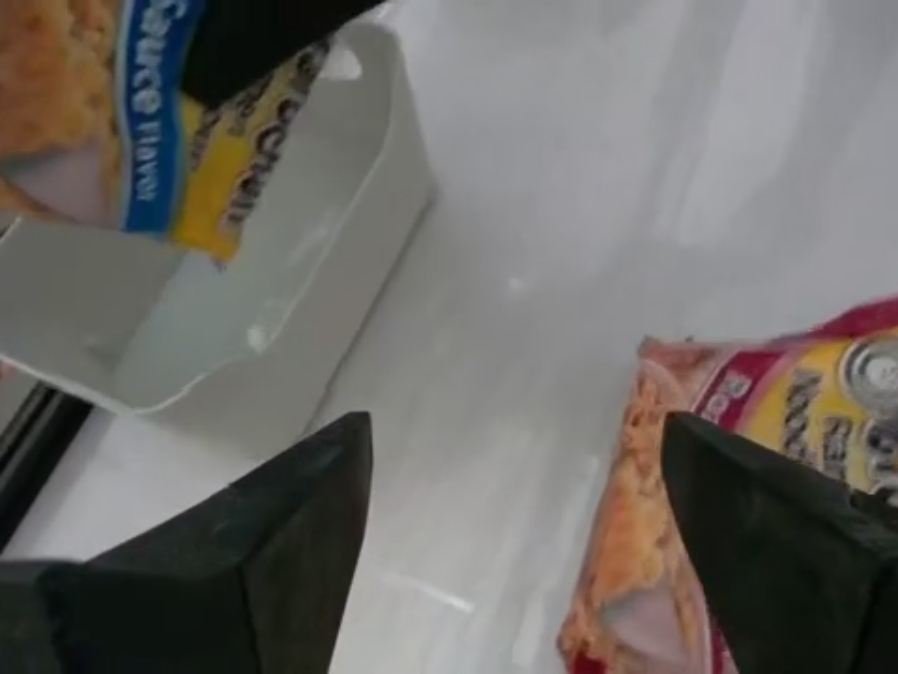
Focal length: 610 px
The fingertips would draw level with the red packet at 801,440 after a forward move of 52 mm.
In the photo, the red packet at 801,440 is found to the right of the gripper.
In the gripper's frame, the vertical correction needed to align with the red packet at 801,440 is 27 mm down.
